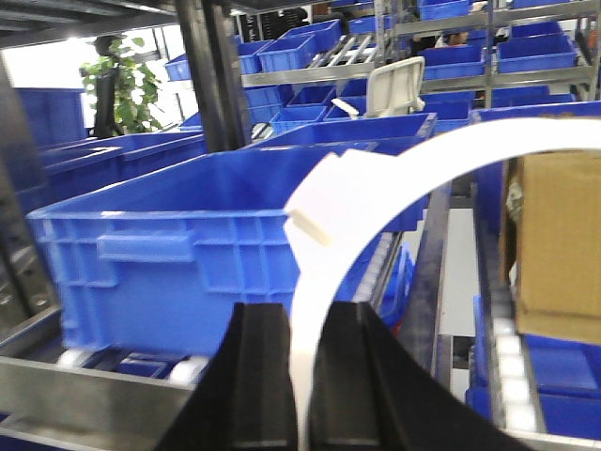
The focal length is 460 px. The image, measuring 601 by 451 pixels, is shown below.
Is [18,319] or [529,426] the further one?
[18,319]

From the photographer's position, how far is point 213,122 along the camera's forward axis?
1040 millimetres

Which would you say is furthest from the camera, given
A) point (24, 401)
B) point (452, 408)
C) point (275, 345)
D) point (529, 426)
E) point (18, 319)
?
point (18, 319)

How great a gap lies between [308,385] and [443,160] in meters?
0.054

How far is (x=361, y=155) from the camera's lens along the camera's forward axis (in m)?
0.129

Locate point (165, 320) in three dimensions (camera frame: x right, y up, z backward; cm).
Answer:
(-13.6, -10.8, -46.7)

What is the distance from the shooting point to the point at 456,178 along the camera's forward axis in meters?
1.046

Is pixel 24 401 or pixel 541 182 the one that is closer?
pixel 541 182

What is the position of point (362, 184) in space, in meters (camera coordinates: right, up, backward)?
(0.014, 0.006, -0.106)

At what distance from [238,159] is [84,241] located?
1.414ft

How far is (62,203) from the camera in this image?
543 mm

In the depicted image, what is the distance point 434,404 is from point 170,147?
1.137m

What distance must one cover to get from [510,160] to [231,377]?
0.382 metres

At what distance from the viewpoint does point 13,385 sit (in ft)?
1.598

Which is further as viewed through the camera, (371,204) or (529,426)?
(529,426)

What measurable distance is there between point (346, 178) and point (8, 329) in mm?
652

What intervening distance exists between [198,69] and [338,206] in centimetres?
94.3

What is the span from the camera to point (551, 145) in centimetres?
10.3

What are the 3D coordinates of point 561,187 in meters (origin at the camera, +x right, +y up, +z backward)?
(0.203, 0.019, -0.372)

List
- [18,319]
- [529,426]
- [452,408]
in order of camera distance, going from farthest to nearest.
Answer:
1. [18,319]
2. [529,426]
3. [452,408]

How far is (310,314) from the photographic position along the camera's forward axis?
0.332ft

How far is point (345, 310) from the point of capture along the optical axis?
112 millimetres

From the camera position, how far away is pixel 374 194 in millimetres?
101
